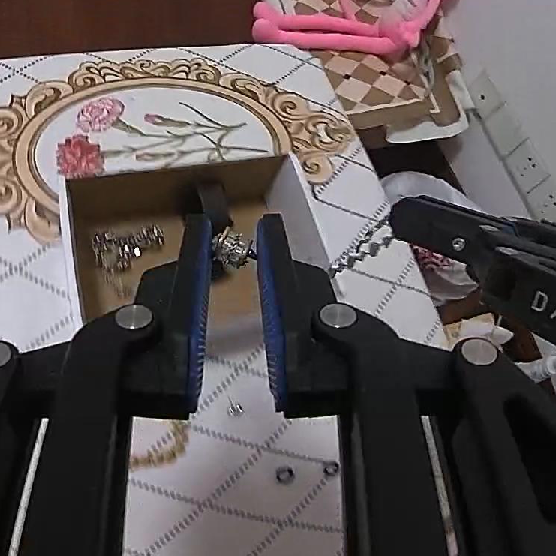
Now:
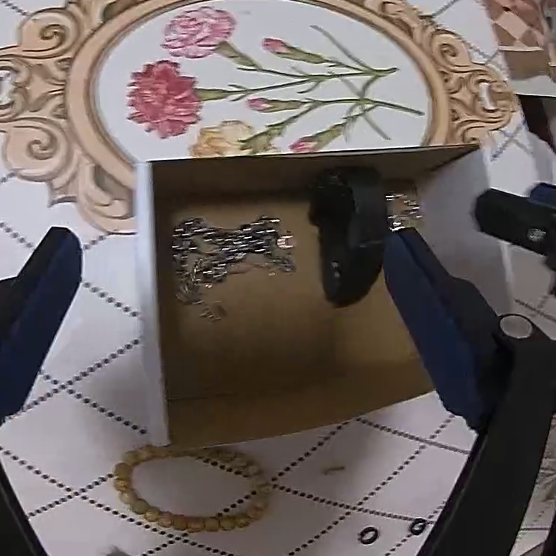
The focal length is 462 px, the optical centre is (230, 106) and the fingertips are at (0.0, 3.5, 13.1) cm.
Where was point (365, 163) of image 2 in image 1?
[209, 177]
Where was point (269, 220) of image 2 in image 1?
[154, 228]
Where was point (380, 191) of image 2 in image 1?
[224, 198]
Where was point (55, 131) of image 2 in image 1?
[9, 184]
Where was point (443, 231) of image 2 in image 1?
[286, 226]
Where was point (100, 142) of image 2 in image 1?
[39, 189]
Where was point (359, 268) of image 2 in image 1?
[216, 255]
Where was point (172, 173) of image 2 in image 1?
[82, 192]
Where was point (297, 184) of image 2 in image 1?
[168, 200]
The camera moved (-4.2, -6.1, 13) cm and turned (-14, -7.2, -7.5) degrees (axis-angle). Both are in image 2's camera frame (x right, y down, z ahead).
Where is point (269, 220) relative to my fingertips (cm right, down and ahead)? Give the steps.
In image 1: (154, 228)
Lens distortion: small
With the camera's turn undone = (154, 228) rotated by (14, 7.2, 7.5) degrees = (207, 105)
Shift in y = 105 - 220 = -115 px
Pixels from centre = 105 - 106 = -1 px
Depth = (focal length × move down - pixels from centre × move ahead) / shift = (462 × (-6.1) - (-1) × 13) / (-115) = (-2818.2 - (-13)) / (-115) = -2805.2 / (-115) = 24.4 cm
Right of the camera = (x - centre x) × depth / focal length = (269 - 230) × 24.4 / 462 = 2.1 cm
Down from the camera = (y - centre y) × depth / focal length = (220 - 106) × 24.4 / 462 = 6.0 cm
From the fingertips = (right, down, depth) - fingertips = (2.1, 6.0, 24.4) - (0.0, 3.5, 13.1) = (2.1, 2.5, 11.3) cm
Between the fingers? no
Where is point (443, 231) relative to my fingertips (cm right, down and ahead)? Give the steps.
In image 1: (286, 226)
Lens distortion: too large to triangulate
Estimated depth ≈ 24.9 cm
Right of the camera ≈ 12.8 cm
Down from the camera ≈ 7.5 cm
From the fingertips = (right, down, depth) - fingertips = (12.8, 7.5, 24.9) - (0.0, 3.5, 13.1) = (12.8, 4.0, 11.8) cm
Between the fingers? no
